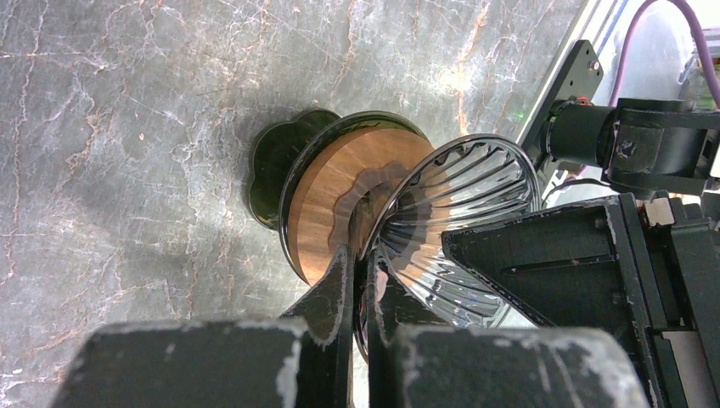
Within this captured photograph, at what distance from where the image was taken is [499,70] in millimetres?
351

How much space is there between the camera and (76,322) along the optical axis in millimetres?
213

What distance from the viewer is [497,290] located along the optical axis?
173 mm

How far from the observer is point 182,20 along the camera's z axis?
20.0cm

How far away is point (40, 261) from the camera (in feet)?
0.64

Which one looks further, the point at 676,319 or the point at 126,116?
the point at 126,116

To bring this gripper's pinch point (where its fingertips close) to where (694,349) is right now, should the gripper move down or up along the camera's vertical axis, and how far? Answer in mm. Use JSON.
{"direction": "down", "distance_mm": 29}

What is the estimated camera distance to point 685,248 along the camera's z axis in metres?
0.12

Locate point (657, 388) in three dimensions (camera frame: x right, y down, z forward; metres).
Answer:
(0.100, 0.063, 0.125)

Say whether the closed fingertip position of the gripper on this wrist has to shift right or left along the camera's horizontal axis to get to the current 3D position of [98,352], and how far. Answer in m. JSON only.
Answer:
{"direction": "left", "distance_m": 0.022}

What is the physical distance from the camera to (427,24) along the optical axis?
0.953 feet

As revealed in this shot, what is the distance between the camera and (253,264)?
0.871 feet

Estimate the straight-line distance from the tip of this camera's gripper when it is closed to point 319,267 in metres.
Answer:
0.04

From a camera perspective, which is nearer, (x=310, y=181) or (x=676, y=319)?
(x=676, y=319)

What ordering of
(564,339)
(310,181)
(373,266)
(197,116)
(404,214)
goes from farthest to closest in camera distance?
(197,116) > (404,214) > (310,181) > (373,266) > (564,339)

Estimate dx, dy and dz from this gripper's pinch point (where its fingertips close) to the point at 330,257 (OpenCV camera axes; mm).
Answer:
(-15, 6, 28)

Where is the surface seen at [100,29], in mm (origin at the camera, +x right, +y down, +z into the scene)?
(-133, -88, 182)

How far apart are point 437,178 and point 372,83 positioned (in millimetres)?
129

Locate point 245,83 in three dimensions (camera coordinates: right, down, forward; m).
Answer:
(-0.075, -0.076, 0.228)

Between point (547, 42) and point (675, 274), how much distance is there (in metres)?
0.33

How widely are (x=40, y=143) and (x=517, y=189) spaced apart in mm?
241

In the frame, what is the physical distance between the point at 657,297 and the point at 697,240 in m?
0.02

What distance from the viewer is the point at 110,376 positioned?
3.1 cm

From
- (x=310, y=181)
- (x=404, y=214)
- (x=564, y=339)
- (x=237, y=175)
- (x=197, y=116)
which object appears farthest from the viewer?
(x=237, y=175)

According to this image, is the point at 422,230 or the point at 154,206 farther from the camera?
the point at 154,206

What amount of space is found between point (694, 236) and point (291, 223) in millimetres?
153

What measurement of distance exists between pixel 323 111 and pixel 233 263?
0.406 ft
